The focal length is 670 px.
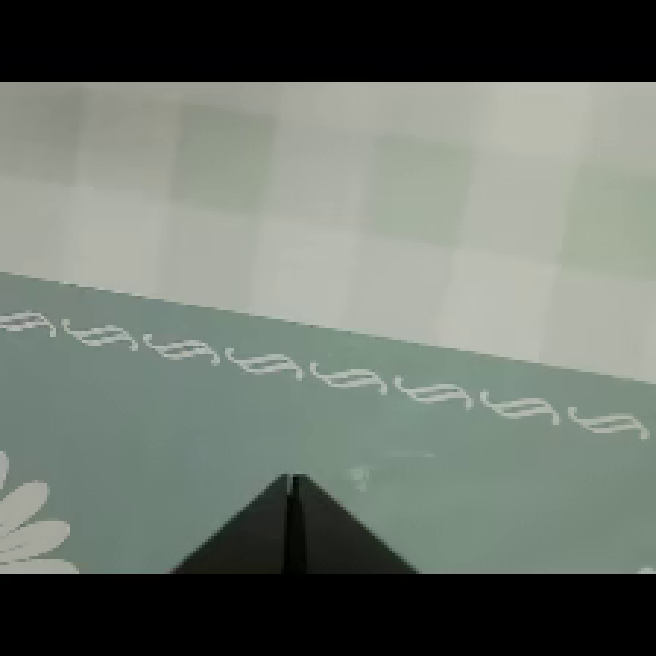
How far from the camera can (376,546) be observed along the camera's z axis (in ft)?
0.47

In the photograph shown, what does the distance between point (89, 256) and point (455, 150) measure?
0.16m

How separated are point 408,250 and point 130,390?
0.13m

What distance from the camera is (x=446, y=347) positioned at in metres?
0.28

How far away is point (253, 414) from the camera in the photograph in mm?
290

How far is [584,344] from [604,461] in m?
0.05

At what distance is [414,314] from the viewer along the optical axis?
28.1 cm

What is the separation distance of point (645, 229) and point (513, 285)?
5.5 cm

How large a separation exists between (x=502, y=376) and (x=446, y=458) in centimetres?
4.2

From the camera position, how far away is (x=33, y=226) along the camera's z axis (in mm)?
288

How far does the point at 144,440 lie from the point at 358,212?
0.13 metres

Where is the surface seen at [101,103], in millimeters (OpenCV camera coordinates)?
(-77, -109, 281)

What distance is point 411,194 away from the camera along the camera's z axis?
0.905 feet

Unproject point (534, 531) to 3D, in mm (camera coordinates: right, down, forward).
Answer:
(106, 71, 286)

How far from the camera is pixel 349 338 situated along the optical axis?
28.4cm

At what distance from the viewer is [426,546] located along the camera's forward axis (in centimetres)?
29.1

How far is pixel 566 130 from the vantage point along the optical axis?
0.27 meters

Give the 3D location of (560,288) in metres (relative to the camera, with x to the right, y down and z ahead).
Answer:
(0.113, -0.031, 0.275)
